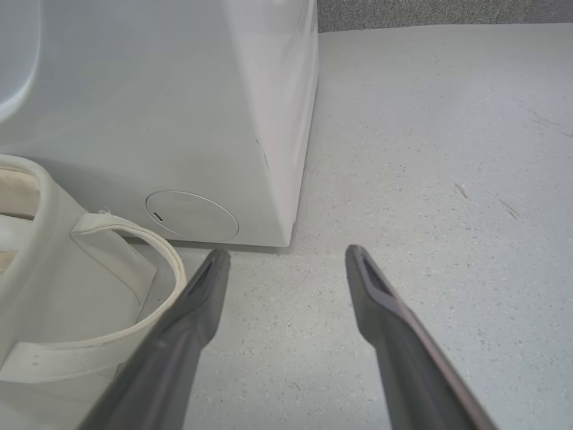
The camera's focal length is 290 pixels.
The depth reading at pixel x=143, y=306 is three hundred seventy-one millimetres.
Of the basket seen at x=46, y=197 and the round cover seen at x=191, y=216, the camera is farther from the round cover.
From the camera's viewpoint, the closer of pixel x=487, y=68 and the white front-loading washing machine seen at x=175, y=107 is the white front-loading washing machine seen at x=175, y=107.
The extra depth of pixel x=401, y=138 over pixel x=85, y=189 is one hundred ninety-one millimetres.
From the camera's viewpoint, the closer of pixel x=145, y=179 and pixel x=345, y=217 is pixel x=145, y=179.
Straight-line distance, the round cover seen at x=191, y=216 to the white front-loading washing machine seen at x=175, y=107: one hundred fifty-two millimetres.
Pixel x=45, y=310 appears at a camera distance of two hundred seven millimetres.
